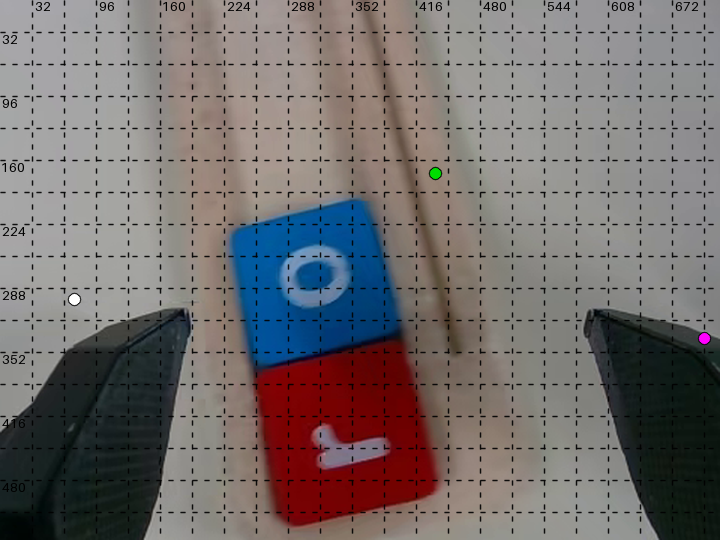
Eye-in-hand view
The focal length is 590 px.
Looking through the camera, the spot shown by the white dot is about 0.140 m away.
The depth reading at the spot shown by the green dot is 0.139 m.
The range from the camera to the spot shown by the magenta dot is 0.080 m.
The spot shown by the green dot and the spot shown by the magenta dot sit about 0.073 m from each other.
